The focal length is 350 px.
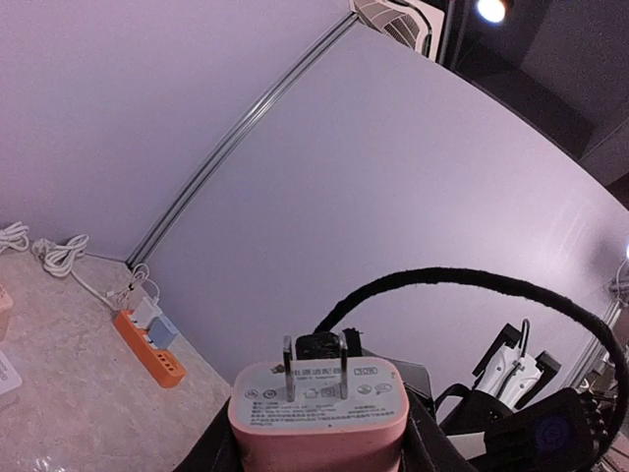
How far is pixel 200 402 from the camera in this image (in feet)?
1.761

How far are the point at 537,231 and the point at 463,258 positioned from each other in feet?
0.647

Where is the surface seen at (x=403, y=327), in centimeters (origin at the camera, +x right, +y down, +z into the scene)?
(18.8, 19.5, 71.1)

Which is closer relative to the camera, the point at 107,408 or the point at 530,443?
the point at 530,443

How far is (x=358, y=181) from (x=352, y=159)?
0.057m

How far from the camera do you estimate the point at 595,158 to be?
2392 mm

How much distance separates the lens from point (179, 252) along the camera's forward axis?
33.28 inches

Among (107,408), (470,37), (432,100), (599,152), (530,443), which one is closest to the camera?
(530,443)

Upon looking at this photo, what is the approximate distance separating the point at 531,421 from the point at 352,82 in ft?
2.885

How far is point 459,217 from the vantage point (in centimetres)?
73.2

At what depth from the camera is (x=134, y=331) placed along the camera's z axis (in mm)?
525

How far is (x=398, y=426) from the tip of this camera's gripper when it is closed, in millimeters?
32

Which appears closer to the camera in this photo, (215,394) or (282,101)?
(215,394)

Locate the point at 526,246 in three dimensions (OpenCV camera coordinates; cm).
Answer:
(47.8, 2.2, 69.0)

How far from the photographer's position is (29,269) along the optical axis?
0.442 meters

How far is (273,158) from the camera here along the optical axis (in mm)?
844

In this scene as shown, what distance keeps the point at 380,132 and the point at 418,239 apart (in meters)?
0.275

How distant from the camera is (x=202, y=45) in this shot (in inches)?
23.26

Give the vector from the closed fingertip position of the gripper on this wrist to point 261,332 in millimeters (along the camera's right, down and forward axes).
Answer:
(-123, 168, 671)

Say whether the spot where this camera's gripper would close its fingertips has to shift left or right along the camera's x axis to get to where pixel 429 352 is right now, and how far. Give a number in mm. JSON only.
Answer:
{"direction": "right", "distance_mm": 243}

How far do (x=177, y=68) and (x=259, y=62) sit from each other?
23.8cm

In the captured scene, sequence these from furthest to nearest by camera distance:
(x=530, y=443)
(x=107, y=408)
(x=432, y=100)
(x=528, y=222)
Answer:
(x=432, y=100)
(x=528, y=222)
(x=107, y=408)
(x=530, y=443)

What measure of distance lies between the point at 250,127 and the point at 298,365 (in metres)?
0.859

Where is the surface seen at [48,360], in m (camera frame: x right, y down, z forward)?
(-0.347, 0.161, 0.338)

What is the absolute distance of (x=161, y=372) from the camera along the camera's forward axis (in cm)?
50.0

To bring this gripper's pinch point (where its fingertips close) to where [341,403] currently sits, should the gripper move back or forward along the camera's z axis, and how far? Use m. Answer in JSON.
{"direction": "back", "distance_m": 0.020}

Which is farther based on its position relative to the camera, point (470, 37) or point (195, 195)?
point (470, 37)
